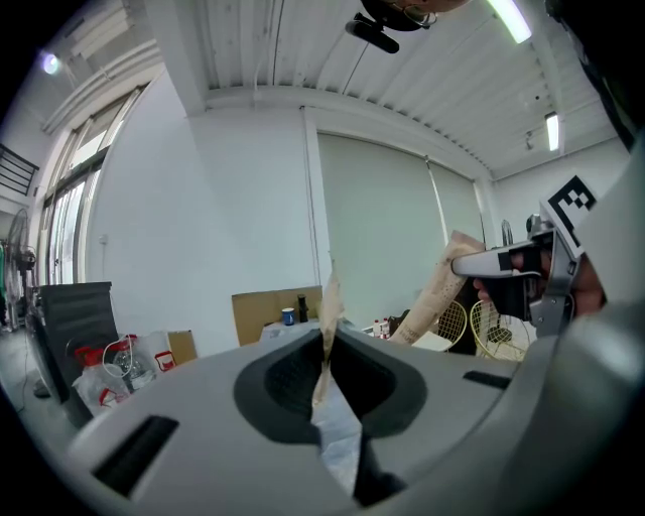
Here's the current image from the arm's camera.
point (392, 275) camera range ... 1407 mm.
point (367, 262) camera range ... 1335 mm.
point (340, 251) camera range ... 1269 mm.
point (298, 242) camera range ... 1047 mm.
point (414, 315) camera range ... 195 mm.
